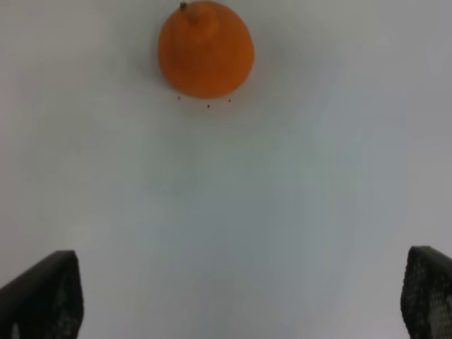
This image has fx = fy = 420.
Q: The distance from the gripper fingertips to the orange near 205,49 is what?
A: 26.3 cm
